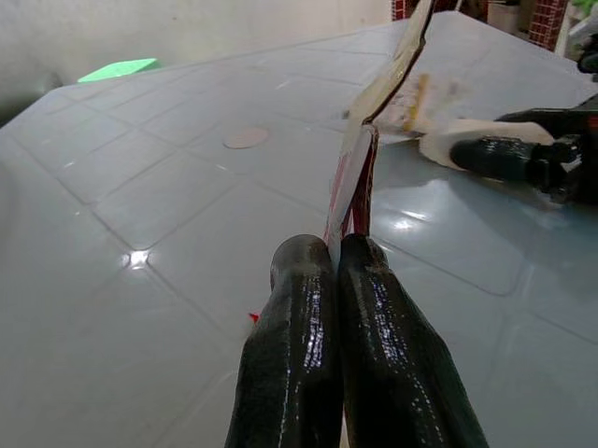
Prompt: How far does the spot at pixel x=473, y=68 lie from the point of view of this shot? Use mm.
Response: 443 mm

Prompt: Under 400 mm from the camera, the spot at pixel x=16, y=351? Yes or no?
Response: yes

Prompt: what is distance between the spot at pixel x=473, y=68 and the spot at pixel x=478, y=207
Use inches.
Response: 11.0 in

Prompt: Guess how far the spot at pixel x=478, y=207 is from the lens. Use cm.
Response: 24.1 cm

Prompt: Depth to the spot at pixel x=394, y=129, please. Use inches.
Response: 13.4 in

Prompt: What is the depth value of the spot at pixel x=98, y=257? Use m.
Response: 0.262 m

